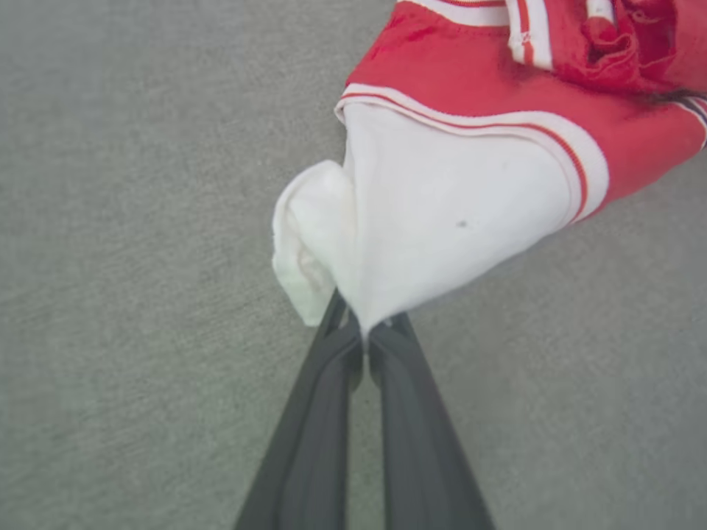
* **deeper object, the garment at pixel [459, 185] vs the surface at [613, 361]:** The surface at [613, 361]
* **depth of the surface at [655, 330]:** 154 mm
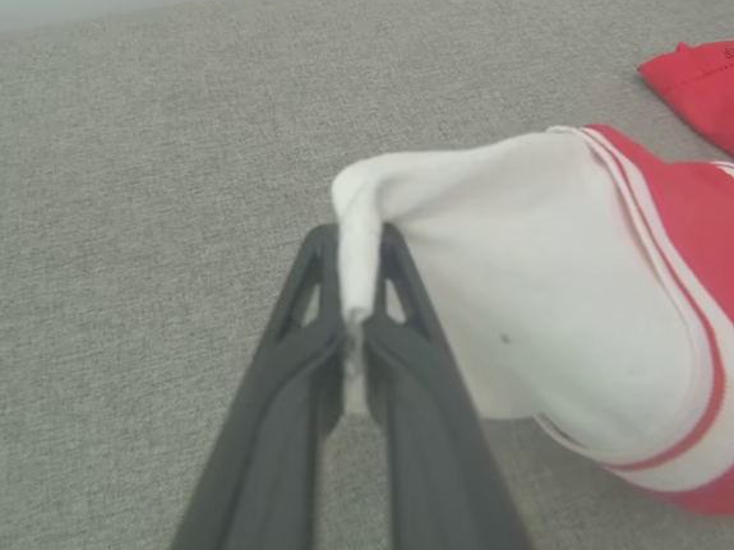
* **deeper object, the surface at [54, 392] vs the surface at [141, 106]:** The surface at [141, 106]
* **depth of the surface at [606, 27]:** 328 mm
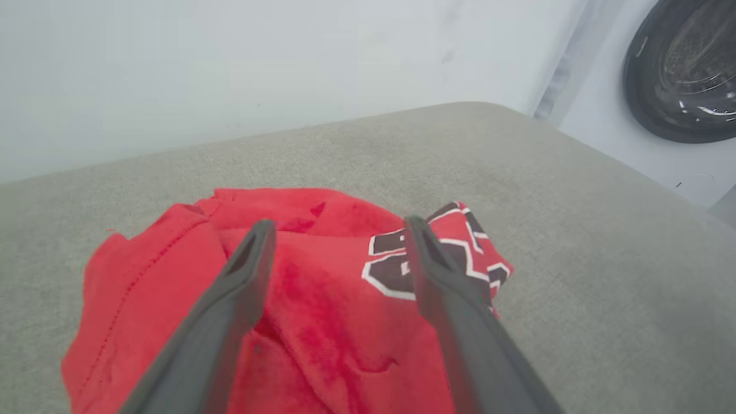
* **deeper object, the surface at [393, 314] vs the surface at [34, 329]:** The surface at [34, 329]
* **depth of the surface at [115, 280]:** 135 mm
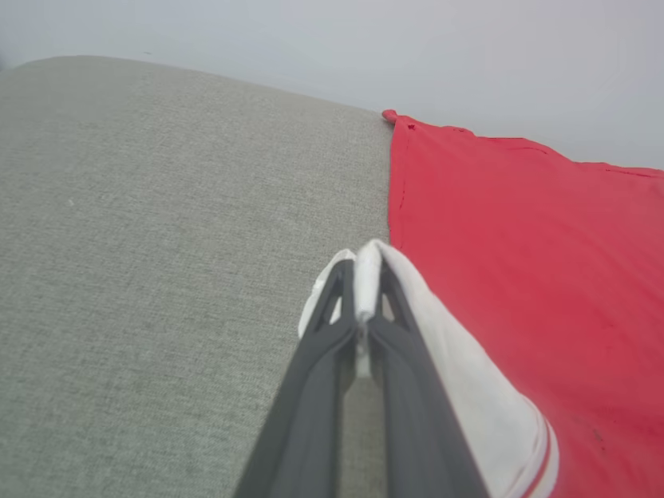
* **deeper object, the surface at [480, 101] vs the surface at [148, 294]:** The surface at [480, 101]
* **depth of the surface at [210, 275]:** 229 mm
